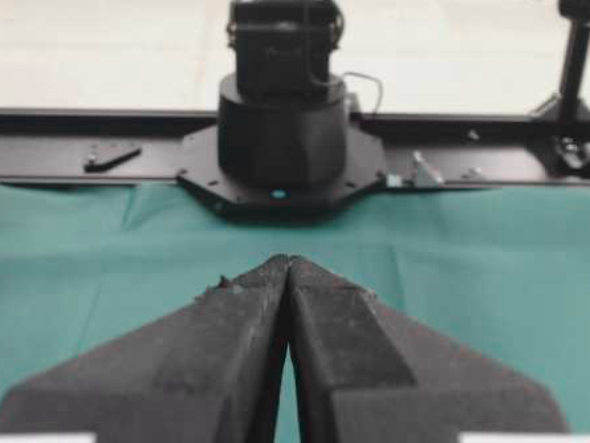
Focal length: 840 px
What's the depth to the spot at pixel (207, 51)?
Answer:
The camera is 300.1 cm from the spot at pixel (207, 51).
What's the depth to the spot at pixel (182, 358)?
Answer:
The camera is 7.1 cm from the spot at pixel (182, 358).
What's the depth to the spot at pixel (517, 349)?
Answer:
The camera is 54.3 cm from the spot at pixel (517, 349).
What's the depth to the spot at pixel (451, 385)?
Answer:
The camera is 6.5 cm from the spot at pixel (451, 385).
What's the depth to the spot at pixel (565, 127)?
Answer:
The camera is 85.1 cm from the spot at pixel (565, 127).
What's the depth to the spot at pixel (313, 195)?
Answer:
The camera is 67.8 cm from the spot at pixel (313, 195).
